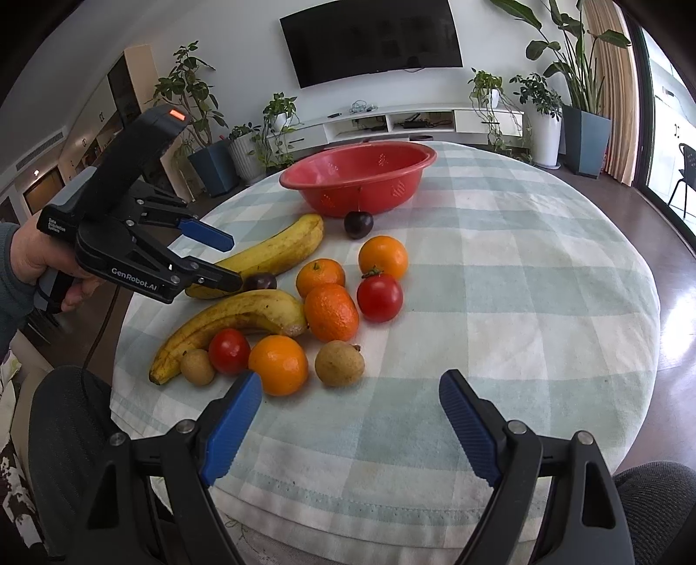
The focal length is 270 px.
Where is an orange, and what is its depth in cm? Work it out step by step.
Position in the image: (278, 365)
Opposite edges: (262, 338), (297, 391)
Apparent size = sqrt((297 - 262)^2 + (391 - 338)^2) = 64 px
True size ≈ 3.7 cm
Depth = focal length * true size / apparent size = 270 * 3.7 / 64 = 15.6 cm
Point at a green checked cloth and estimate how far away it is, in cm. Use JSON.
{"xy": [500, 283], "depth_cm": 18.4}
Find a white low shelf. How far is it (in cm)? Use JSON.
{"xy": [391, 121], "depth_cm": 172.7}
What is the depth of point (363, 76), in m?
1.599
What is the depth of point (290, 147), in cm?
188.8
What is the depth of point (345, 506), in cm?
9.9
